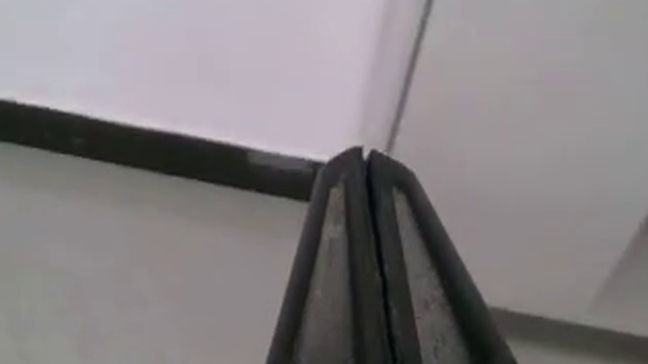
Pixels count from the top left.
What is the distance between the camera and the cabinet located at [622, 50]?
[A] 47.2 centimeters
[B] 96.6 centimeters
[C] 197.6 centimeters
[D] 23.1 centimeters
A
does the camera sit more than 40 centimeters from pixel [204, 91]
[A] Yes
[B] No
A
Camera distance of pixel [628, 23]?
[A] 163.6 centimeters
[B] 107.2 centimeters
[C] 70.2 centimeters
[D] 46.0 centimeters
D
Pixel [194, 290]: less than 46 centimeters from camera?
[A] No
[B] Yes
A
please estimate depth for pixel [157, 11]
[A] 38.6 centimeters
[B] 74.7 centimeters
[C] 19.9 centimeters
B
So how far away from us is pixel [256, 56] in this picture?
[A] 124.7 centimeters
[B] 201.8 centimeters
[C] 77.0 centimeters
C
